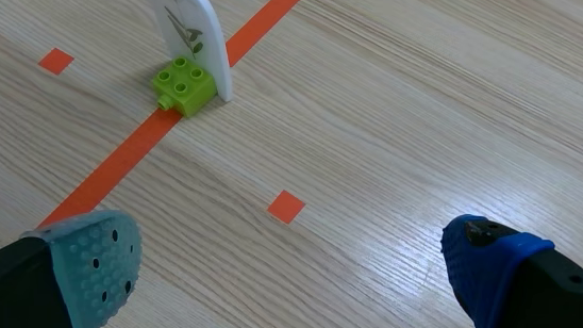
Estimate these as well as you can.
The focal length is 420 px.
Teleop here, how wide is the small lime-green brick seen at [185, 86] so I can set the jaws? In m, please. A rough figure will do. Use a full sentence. To grasp the small lime-green brick seen at [185, 86], the gripper must open about 0.04 metres.
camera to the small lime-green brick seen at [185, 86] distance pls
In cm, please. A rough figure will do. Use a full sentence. Measured from the camera, the small lime-green brick seen at [185, 86] is 30 centimetres away.
